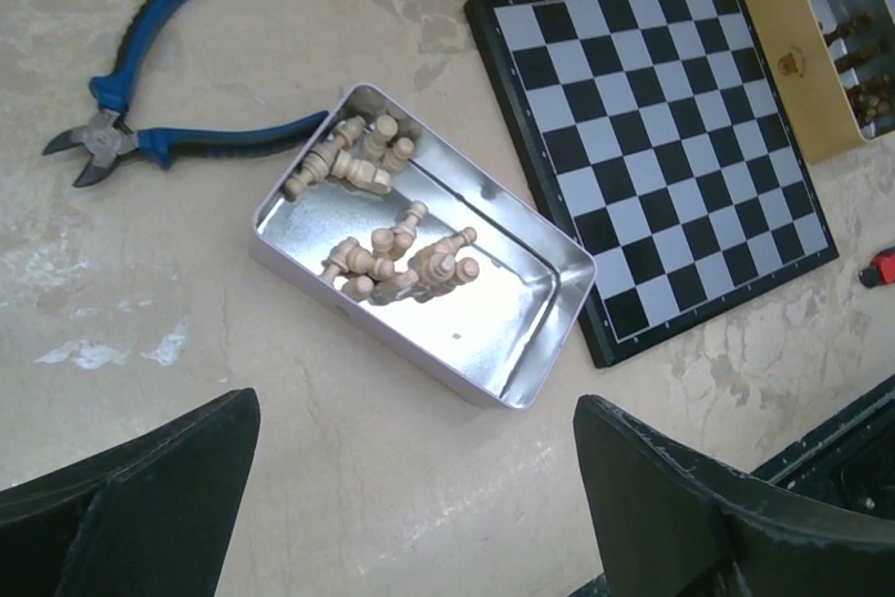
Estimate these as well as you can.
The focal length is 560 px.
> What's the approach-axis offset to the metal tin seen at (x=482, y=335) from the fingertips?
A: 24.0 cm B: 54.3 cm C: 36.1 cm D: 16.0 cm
D: 16.0 cm
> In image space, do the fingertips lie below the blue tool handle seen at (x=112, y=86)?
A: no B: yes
B: yes
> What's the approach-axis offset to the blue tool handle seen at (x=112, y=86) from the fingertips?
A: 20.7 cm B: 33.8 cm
A: 20.7 cm
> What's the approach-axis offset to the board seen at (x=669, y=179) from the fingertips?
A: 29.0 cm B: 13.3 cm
A: 29.0 cm
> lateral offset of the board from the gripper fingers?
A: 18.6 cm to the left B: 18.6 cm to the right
B: 18.6 cm to the right
